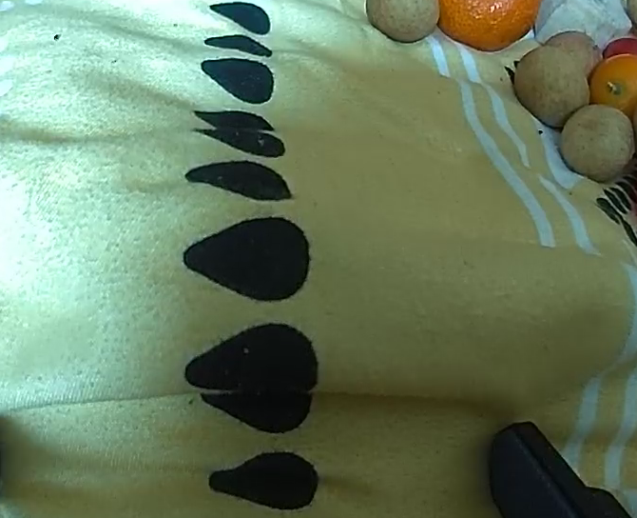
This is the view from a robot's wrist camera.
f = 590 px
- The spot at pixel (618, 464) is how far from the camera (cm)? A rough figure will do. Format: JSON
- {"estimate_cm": 9}
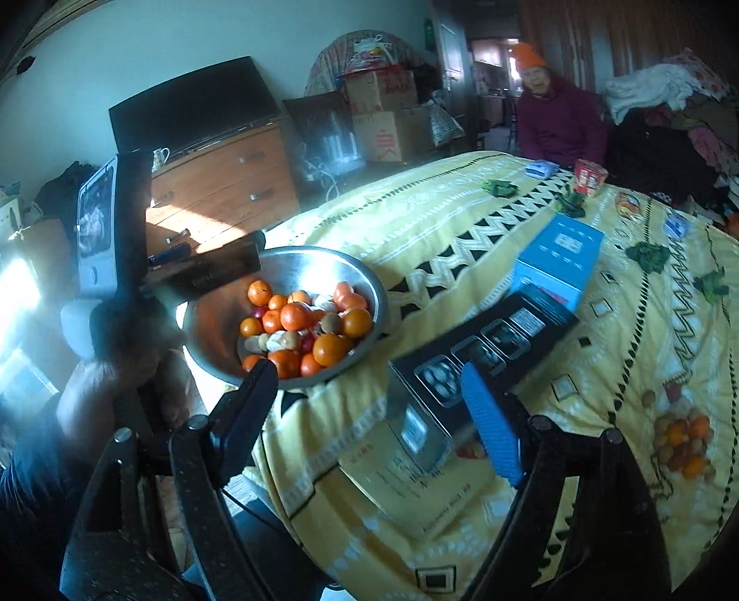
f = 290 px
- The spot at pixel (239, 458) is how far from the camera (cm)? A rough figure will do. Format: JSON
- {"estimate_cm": 7}
